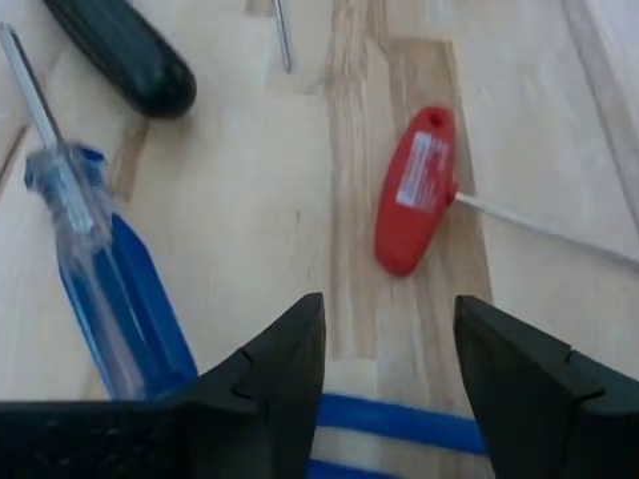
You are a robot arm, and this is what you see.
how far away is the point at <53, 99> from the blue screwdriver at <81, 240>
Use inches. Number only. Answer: 3.2
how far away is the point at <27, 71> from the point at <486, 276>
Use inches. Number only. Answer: 7.6
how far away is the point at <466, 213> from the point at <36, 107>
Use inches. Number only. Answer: 6.6
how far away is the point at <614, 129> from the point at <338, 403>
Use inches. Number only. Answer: 7.2
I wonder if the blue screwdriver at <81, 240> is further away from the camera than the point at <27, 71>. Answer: No.
